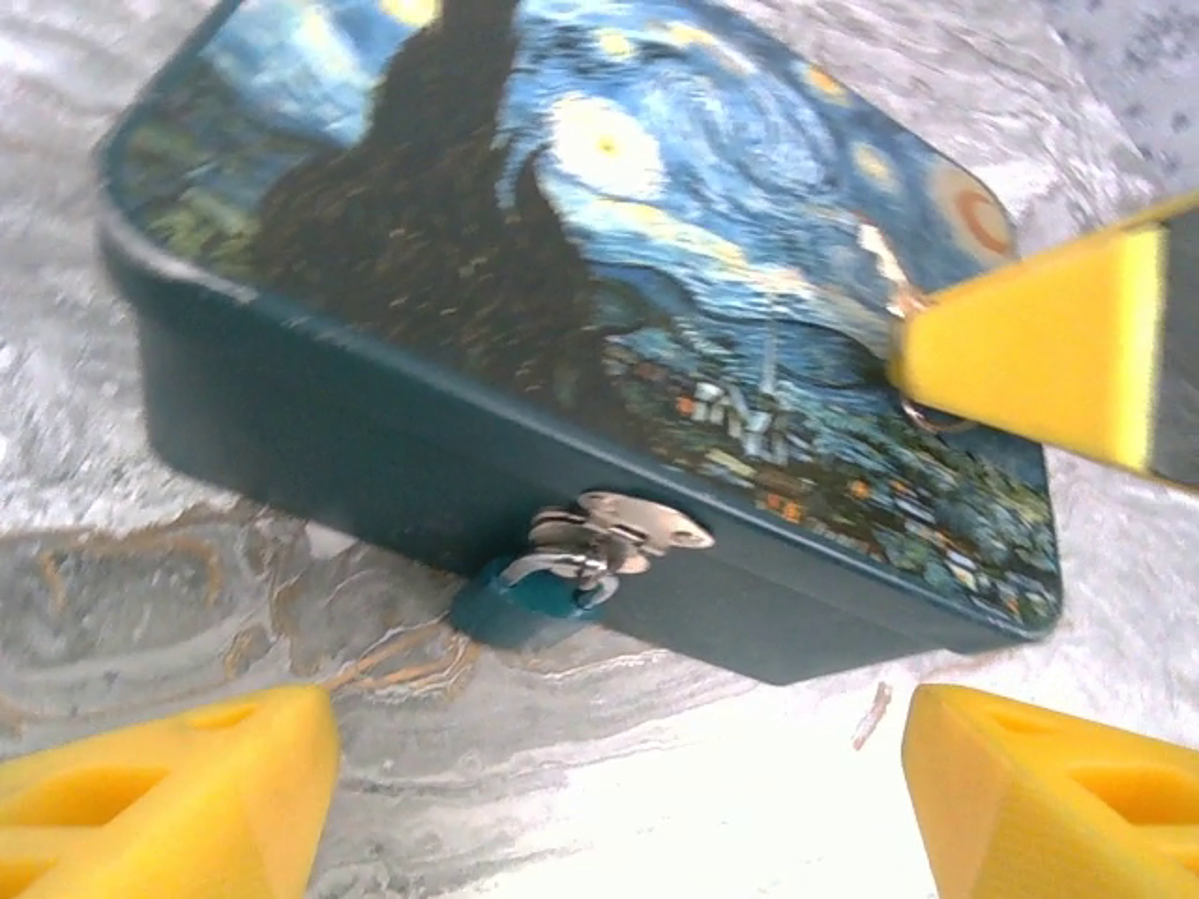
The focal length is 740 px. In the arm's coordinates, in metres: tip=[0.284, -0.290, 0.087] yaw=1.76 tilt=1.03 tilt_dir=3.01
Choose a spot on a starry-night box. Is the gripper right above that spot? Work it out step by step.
Starry-night box: at (619, 225)
Spot straight below the gripper: (457, 774)
Error right in the picture ≈ -0.003 m
Error up in the picture ≈ 0.079 m
Picture right, in the arm's axes = (cos(yaw), sin(yaw)) = (cos(1.76), sin(1.76)) = (-0.188, 0.982)
Picture up, in the arm's axes = (-sin(yaw), cos(yaw)) = (-0.982, -0.188)
Move = error right · picture right + error up · picture up = -0.003 · (-0.188, 0.982) + 0.079 · (-0.982, -0.188) = (-0.077, -0.018) m
Goal = tip + move = (0.284, -0.290) + (-0.077, -0.018) = (0.207, -0.308) m
Distance to move = √((-0.077)² + (-0.018)²) = 0.079 m
Lined up (within 0.02 m)? 0.079 ≥ 0.02, so no
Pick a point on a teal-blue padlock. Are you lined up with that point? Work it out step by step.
Teal-blue padlock: at (527, 600)
Spot straight below the gripper: (457, 774)
Error right in the picture ≈ 0.003 m
Error up in the picture ≈ 0.029 m
Picture right, in the arm's axes = (cos(yaw), sin(yaw)) = (cos(1.76), sin(1.76)) = (-0.188, 0.982)
Picture up, in the arm's axes = (-sin(yaw), cos(yaw)) = (-0.982, -0.188)
Move = error right · picture right + error up · picture up = 0.003 · (-0.188, 0.982) + 0.029 · (-0.982, -0.188) = (-0.029, -0.003) m
Goal = tip + move = (0.284, -0.290) + (-0.029, -0.003) = (0.255, -0.293) m
Distance to move = √((-0.029)² + (-0.003)²) = 0.029 m
Lined up (within 0.02 m)? 0.029 ≥ 0.02, so no
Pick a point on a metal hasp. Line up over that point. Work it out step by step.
Metal hasp: at (628, 530)
Spot straight below the gripper: (457, 774)
Error right in the picture ≈ 0.008 m
Error up in the picture ≈ 0.032 m
Picture right, in the arm's axes = (cos(yaw), sin(yaw)) = (cos(1.76), sin(1.76)) = (-0.188, 0.982)
Picture up, in the arm's axes = (-sin(yaw), cos(yaw)) = (-0.982, -0.188)
Move = error right · picture right + error up · picture up = 0.008 · (-0.188, 0.982) + 0.032 · (-0.982, -0.188) = (-0.033, 0.002) m
Goal = tip + move = (0.284, -0.290) + (-0.033, 0.002) = (0.251, -0.288) m
Distance to move = √((-0.033)² + 0.002²) = 0.033 m
Lined up before moving (within 0.02 m)? 0.033 ≥ 0.02, so no
